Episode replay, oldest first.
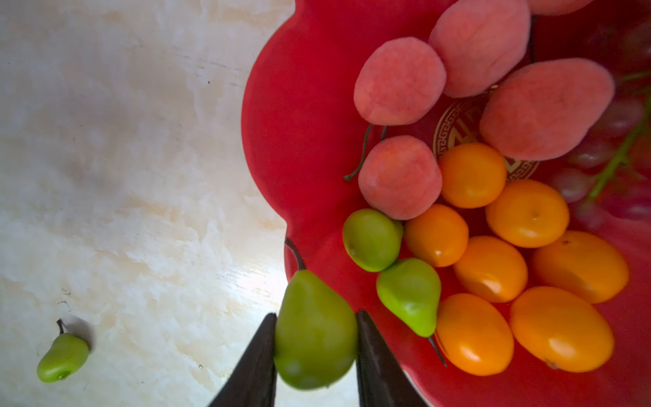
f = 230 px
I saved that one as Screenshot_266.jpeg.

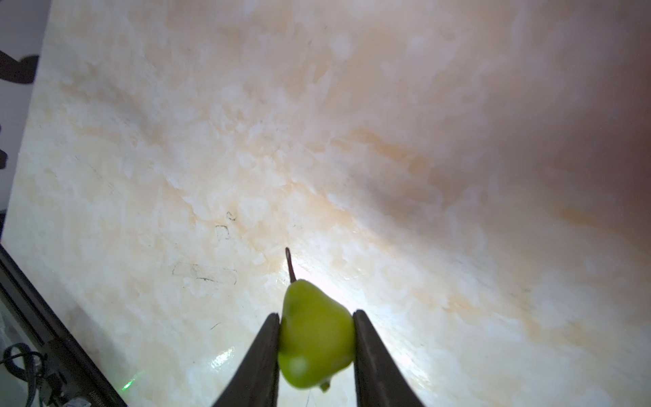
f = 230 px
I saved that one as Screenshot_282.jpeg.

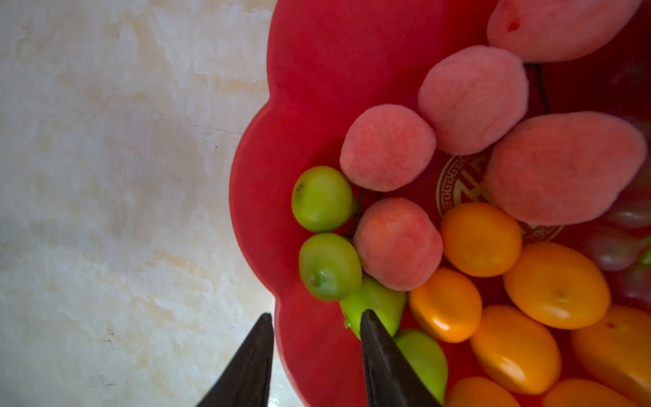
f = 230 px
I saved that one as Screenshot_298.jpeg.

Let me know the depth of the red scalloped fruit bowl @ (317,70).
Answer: 10.9cm.
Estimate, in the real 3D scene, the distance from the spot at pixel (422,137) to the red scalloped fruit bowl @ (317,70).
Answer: 5.7cm.
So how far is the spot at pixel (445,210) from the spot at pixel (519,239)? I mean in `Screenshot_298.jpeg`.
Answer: 3.4cm.
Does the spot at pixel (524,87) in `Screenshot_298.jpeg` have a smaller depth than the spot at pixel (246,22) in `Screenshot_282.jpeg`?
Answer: Yes.
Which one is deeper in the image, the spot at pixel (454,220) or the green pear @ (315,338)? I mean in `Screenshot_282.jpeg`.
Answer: The spot at pixel (454,220).
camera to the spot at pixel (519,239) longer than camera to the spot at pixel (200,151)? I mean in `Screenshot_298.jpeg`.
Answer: No.
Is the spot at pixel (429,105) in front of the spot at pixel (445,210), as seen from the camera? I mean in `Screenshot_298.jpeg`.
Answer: Yes.
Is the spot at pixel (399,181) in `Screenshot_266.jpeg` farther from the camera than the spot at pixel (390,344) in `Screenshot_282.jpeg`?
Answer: No.
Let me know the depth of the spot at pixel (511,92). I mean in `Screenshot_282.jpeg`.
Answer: 12.1cm.
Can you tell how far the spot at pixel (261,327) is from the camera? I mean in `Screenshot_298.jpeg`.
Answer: 8.3cm.
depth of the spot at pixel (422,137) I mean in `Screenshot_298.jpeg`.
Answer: 9.3cm.
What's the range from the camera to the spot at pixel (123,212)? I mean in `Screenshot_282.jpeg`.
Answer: 22.3cm.
